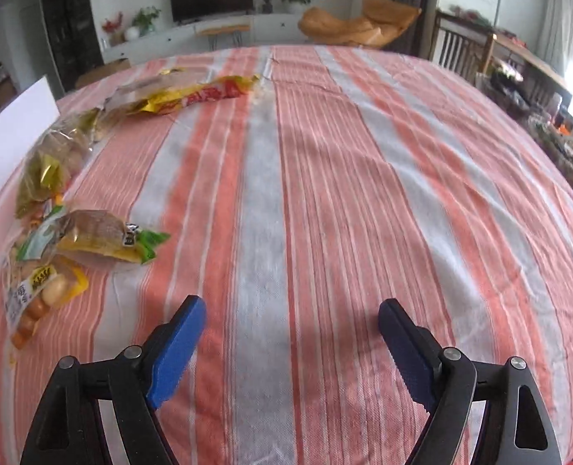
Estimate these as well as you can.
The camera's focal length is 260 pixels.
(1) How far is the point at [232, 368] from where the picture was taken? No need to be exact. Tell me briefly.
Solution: Looks like 10 centimetres.
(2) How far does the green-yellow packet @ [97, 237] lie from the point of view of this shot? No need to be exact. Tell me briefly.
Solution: 11 centimetres, roughly.
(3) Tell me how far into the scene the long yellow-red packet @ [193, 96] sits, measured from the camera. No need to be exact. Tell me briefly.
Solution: Its depth is about 24 centimetres.
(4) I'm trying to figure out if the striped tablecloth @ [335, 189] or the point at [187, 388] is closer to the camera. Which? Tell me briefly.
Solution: Should be the point at [187, 388].
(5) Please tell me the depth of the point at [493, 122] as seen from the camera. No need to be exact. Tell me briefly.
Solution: The point at [493, 122] sits about 26 centimetres away.
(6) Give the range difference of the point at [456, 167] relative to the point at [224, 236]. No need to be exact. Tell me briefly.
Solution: Approximately 4 centimetres.
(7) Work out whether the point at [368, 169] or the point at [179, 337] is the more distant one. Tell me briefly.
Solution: It's the point at [368, 169].
